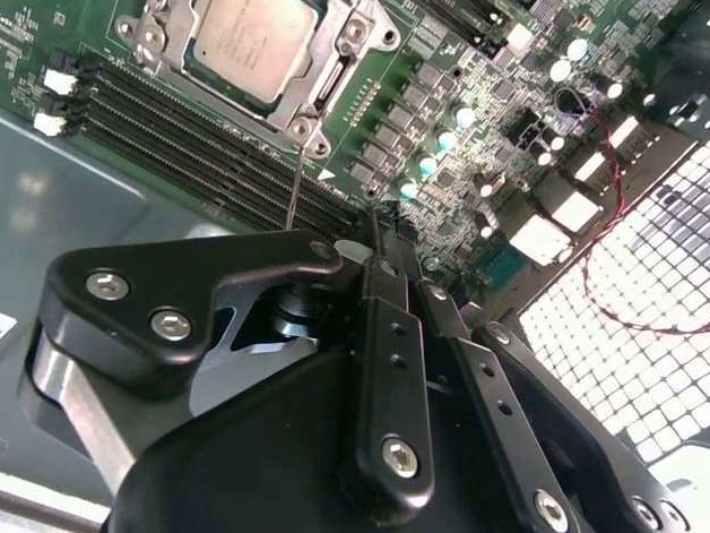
The cpu cover near <288, 109> is how far from the camera (centimeters)? No need to be exact. 19
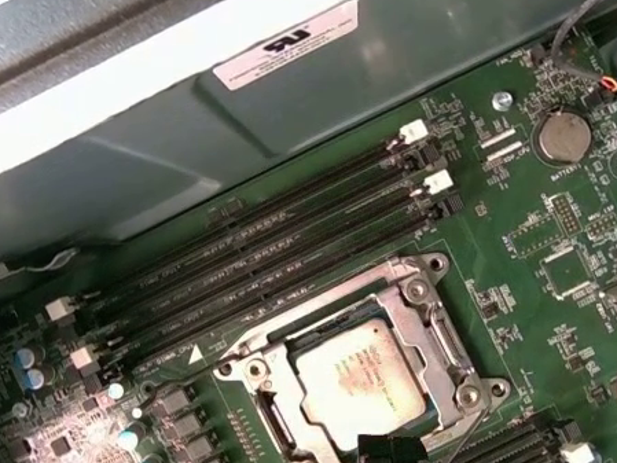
The silver-grey cpu near <356, 379> is how far from the camera (centimeters)? No need to be exact. 21
